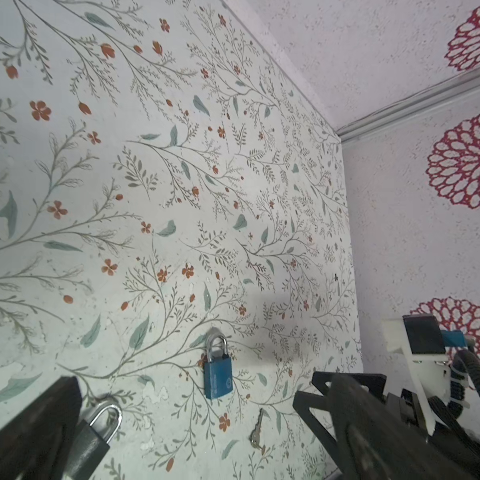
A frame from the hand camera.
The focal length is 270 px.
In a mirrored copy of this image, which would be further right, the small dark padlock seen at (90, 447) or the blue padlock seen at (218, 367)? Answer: the small dark padlock
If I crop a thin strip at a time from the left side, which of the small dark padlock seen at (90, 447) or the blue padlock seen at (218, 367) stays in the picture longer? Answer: the blue padlock
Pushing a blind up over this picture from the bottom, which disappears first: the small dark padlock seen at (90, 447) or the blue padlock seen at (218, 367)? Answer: the small dark padlock
